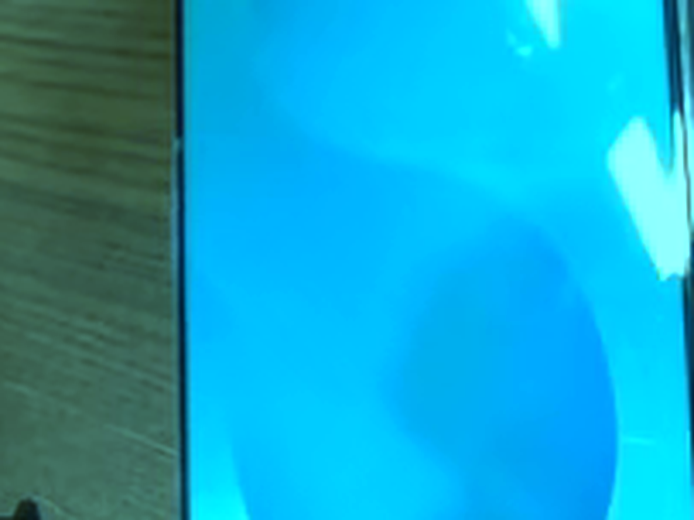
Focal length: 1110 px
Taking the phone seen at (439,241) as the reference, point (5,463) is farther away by 0.063 meters.
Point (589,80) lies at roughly 0.102 meters from the camera.
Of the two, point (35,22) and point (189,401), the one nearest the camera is point (189,401).
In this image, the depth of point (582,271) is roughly 0.102 meters.
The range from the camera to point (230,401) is 0.132 meters.
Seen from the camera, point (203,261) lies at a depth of 0.135 meters.
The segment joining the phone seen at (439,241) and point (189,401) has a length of 0.041 meters.
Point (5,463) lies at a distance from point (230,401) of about 0.060 meters.
